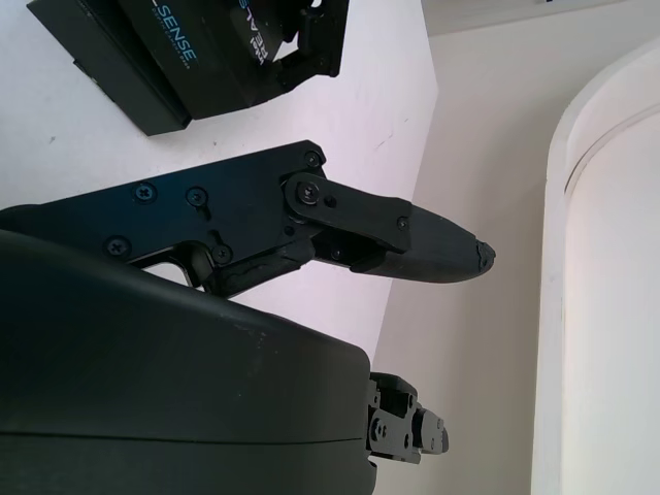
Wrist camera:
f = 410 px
- nearer the camera, the surface at 223,156 or the surface at 15,88: the surface at 15,88
- the surface at 581,287 depth (from camera): 63.4 cm
- the surface at 425,41 / the surface at 15,88 distance: 79.3 cm
